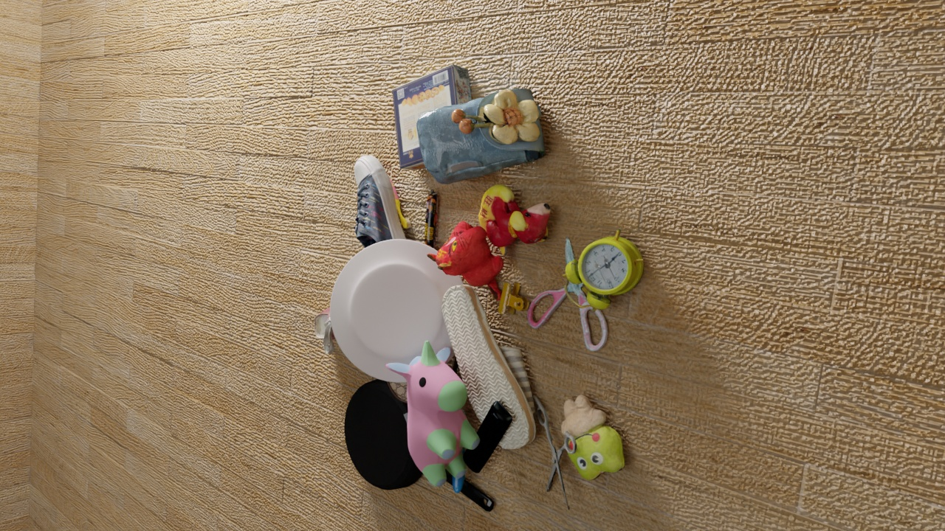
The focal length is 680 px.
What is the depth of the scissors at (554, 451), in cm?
100.6
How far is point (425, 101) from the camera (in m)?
1.12
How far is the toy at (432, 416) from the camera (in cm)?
108.4
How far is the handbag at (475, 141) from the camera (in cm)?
101.4
